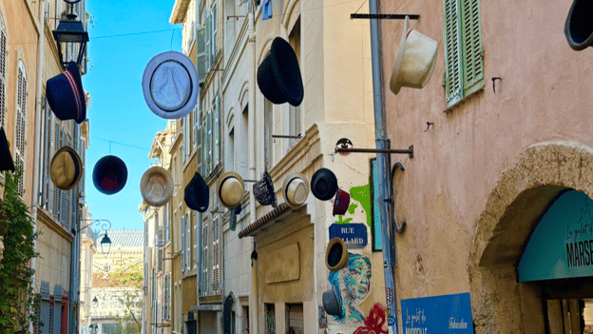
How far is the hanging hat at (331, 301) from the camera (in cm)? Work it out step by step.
Edge pixels: (329, 289), (335, 316)
Physical size ≈ 32.4 cm
Apparent size = sqrt((335 - 329)^2 + (316 - 289)^2) = 28 px
Focal length ≈ 820 px
Depth = focal length * physical size / apparent size = 820 * 32.4 / 28 = 948.9 cm
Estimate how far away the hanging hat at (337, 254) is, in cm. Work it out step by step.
Edge pixels: (337, 237), (336, 271)
Physical size ≈ 36.0 cm
Apparent size = sqrt((337 - 336)^2 + (271 - 237)^2) = 34 px
Depth = focal length * physical size / apparent size = 820 * 36.0 / 34 = 868.2 cm
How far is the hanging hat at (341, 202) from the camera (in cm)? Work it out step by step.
Edge pixels: (340, 188), (335, 216)
Physical size ≈ 32.6 cm
Apparent size = sqrt((340 - 335)^2 + (216 - 188)^2) = 28 px
Depth = focal length * physical size / apparent size = 820 * 32.6 / 28 = 954.7 cm
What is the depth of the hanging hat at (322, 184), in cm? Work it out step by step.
Edge pixels: (324, 167), (324, 200)
Physical size ≈ 37.2 cm
Apparent size = 200 - 167 = 33 px
Depth = focal length * physical size / apparent size = 820 * 37.2 / 33 = 924.4 cm
